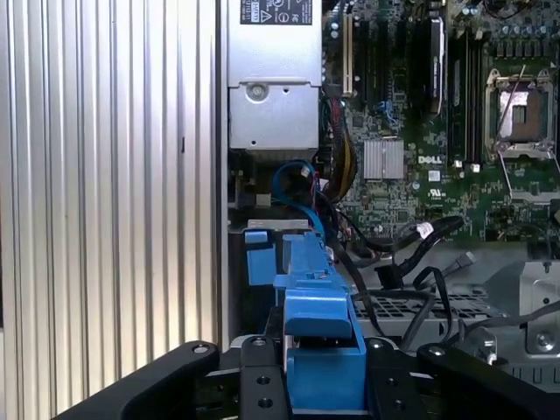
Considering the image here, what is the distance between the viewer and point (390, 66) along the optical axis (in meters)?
0.380

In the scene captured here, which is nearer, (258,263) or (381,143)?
(258,263)

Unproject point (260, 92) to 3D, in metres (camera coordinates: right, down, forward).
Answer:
(-0.014, -0.085, 0.240)

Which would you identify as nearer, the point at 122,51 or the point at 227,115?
the point at 227,115

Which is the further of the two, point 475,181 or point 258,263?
point 475,181

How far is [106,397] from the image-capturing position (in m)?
0.083

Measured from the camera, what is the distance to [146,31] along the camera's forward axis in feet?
1.327

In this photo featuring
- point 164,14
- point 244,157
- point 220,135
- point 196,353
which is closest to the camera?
point 196,353

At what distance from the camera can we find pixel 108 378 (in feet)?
1.371

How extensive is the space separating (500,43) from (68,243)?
548 millimetres

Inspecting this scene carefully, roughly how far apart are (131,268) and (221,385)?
353 mm

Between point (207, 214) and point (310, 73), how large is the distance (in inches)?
8.91

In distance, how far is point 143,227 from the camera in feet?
1.352

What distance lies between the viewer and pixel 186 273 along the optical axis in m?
0.414

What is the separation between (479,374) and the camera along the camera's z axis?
0.313ft

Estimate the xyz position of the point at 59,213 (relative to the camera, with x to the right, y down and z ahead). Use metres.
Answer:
(-0.266, -0.001, 0.412)

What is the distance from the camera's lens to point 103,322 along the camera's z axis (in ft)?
1.363

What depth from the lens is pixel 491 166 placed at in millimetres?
387

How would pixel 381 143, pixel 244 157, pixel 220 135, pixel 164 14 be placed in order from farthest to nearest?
pixel 164 14, pixel 381 143, pixel 244 157, pixel 220 135

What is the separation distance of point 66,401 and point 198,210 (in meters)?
0.285

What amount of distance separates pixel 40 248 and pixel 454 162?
49.0cm

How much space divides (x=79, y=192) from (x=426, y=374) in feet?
1.395

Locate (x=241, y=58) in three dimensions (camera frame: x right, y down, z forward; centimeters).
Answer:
(-2.7, -10.8, 23.7)
